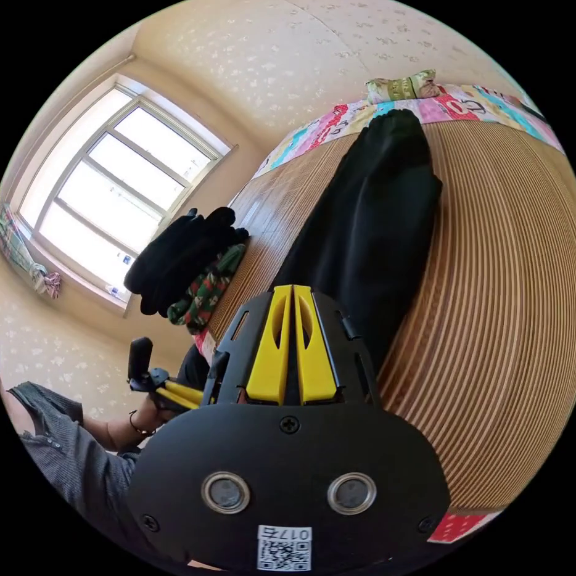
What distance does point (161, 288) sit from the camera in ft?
1.180

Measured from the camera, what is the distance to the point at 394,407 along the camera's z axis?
0.122 meters

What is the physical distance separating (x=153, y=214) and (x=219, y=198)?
0.600m

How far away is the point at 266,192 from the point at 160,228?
1082 millimetres

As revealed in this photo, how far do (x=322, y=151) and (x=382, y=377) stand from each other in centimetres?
68.5

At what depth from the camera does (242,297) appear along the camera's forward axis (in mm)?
382

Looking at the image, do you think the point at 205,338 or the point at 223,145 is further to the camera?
the point at 223,145

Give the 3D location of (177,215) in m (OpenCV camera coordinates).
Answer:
(-0.894, -0.588, 1.161)

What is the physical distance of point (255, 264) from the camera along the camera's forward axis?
16.33 inches

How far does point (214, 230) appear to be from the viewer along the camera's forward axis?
40.7cm

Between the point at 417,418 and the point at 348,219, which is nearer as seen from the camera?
the point at 417,418

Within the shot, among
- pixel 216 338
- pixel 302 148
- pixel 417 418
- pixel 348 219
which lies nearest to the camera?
pixel 417 418

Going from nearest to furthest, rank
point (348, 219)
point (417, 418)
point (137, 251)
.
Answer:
point (417, 418) → point (348, 219) → point (137, 251)

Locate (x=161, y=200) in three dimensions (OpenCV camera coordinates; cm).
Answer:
(-109.0, -75.5, 114.1)

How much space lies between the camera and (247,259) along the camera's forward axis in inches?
17.76

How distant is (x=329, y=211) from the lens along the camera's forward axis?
30.2 cm

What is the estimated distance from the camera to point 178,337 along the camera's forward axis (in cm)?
132.2

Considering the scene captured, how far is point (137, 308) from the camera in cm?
106.4

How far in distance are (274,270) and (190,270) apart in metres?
0.220

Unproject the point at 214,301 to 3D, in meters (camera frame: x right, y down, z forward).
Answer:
(-0.187, 0.033, 0.417)

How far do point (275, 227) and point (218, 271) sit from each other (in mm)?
186

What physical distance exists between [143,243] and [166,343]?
0.885 meters

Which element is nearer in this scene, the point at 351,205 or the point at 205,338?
the point at 351,205
